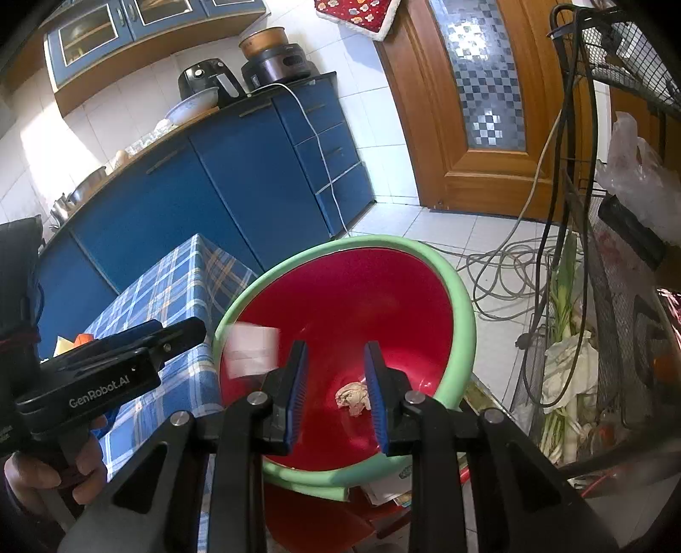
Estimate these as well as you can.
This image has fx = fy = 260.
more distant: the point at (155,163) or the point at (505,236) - the point at (505,236)
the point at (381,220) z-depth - 129.7 centimetres
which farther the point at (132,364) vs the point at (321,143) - the point at (321,143)
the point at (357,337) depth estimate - 37.8 centimetres
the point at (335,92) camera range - 102.4 centimetres
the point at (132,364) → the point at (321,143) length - 116.6 centimetres
